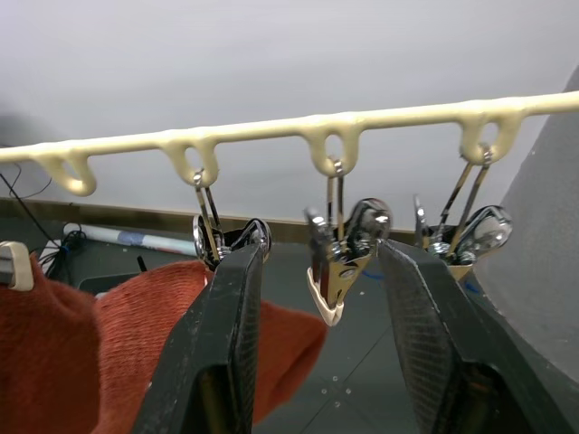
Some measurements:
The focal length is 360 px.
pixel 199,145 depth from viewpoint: 123 millimeters.
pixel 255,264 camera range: 86 millimeters.
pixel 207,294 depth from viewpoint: 73 millimeters.
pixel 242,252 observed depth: 90 millimeters.
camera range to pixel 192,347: 62 millimeters.
